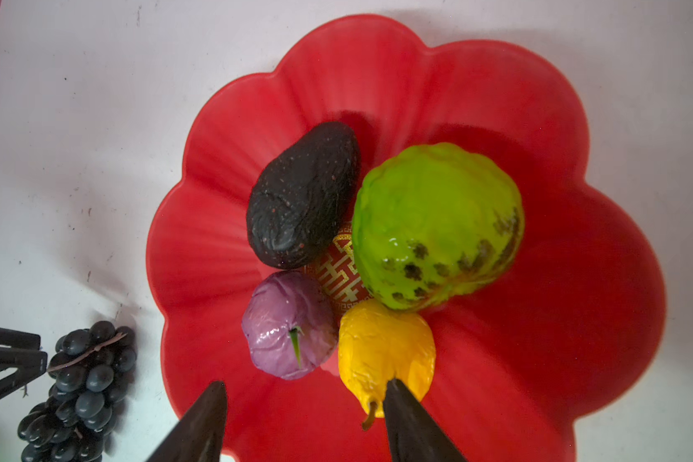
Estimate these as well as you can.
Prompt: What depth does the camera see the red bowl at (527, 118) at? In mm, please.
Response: 128 millimeters from the camera.

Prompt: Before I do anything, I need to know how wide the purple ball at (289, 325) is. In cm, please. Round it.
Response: My estimate is 5 centimeters.

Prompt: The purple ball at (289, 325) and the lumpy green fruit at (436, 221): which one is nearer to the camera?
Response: The closer one is the lumpy green fruit.

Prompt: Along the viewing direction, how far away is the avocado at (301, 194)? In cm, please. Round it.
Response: Roughly 15 centimeters.

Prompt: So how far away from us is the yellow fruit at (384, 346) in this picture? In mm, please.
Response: Approximately 135 millimeters.

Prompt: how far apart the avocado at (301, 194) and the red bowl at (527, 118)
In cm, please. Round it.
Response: Around 11 centimeters, point to point.

